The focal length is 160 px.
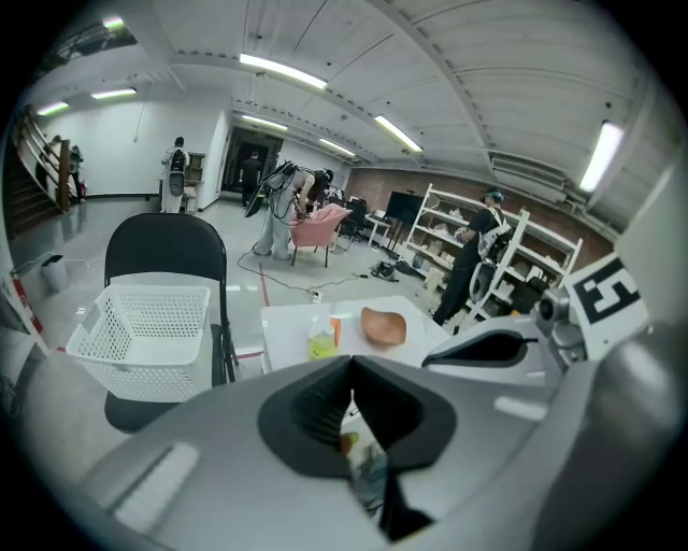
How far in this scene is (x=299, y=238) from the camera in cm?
195.4

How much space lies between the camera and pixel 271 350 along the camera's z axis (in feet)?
1.588

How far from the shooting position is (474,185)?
2.836 metres

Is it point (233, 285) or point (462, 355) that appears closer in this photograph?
point (462, 355)

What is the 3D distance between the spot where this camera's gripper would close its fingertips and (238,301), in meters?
1.396

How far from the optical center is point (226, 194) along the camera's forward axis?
14.502 feet

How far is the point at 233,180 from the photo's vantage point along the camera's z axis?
4.440m

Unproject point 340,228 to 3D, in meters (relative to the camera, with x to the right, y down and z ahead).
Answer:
(-0.169, -0.863, 2.932)

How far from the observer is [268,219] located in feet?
5.822

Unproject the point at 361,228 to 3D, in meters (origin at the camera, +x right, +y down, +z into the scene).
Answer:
(0.363, -1.362, 4.626)

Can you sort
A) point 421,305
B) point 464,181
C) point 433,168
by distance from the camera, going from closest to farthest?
point 421,305 → point 464,181 → point 433,168

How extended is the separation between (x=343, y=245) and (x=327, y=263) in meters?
1.375

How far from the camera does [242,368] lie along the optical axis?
0.730 metres

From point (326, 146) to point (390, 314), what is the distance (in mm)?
6047

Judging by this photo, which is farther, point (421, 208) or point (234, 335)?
point (421, 208)

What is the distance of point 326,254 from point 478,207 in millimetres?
2957

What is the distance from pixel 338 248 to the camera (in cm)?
330.1

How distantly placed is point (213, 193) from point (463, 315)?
6462 millimetres

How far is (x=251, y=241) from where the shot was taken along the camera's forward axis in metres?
2.244

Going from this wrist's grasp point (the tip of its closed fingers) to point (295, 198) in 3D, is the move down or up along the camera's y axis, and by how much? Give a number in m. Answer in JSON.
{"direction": "up", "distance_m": 0.896}

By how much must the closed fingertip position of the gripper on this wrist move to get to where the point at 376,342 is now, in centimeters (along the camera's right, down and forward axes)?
(11.4, 24.9, 57.5)

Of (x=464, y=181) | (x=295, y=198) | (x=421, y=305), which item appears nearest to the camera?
(x=295, y=198)

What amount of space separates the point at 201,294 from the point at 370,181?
6.170 meters

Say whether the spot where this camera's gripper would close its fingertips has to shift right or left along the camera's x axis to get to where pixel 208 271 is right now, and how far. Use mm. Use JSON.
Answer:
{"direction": "left", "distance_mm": 447}

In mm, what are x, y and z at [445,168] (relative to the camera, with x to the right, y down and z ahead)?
(2427, -2697, 3293)

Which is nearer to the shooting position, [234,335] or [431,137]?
[234,335]

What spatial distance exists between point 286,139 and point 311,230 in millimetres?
4795
